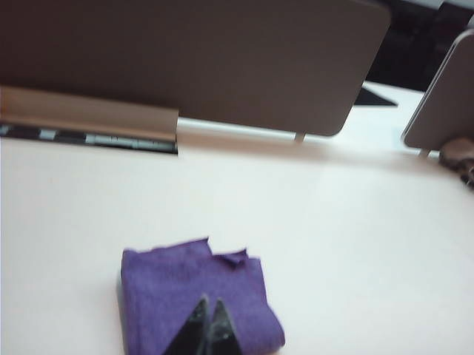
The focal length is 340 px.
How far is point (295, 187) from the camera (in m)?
0.657
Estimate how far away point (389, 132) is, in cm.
104.1
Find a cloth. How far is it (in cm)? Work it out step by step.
Pixel: (192, 292)
Edge pixels: (124, 296), (265, 296)
Span in the image = 265 - 124 = 141 px
Real span ≈ 16.1 cm
Distance from the camera = focal length · real span / span in the image = 340 · 16.1 / 141 = 38.8 cm
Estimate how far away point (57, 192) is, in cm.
49.4
